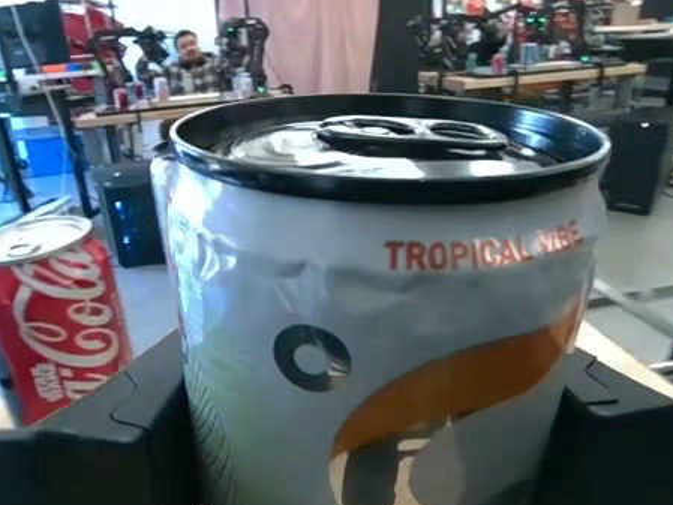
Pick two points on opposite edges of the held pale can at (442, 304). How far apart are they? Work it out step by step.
Real size ~ 5.3 cm
Edges: (179, 304), (585, 304)
Size in the image = 585 - 179 = 406 px
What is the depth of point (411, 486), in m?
0.062
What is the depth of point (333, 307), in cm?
5.4
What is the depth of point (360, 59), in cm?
409.8
